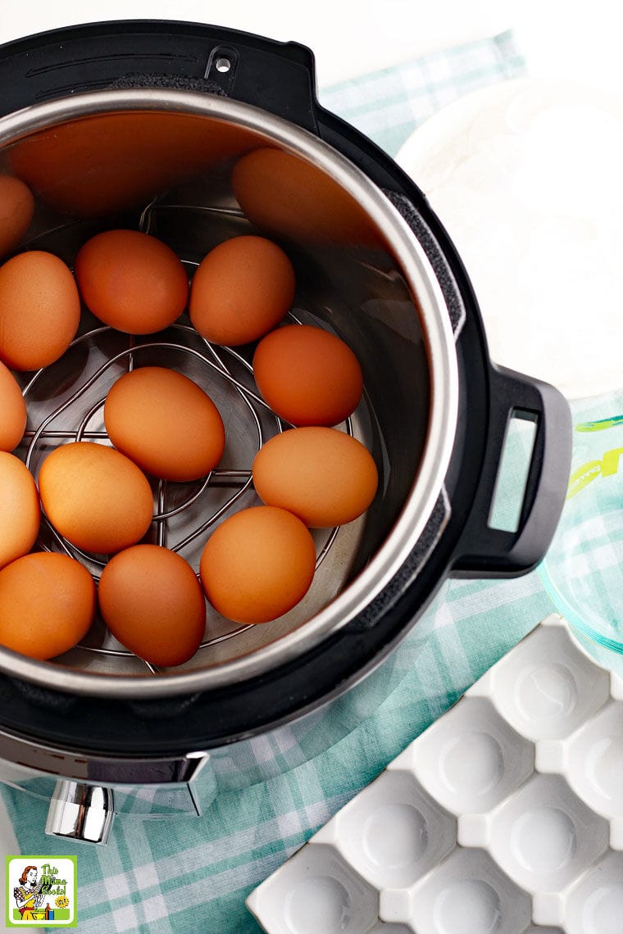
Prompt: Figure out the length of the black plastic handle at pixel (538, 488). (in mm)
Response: 81 mm

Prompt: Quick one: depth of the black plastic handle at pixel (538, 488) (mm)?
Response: 526 mm

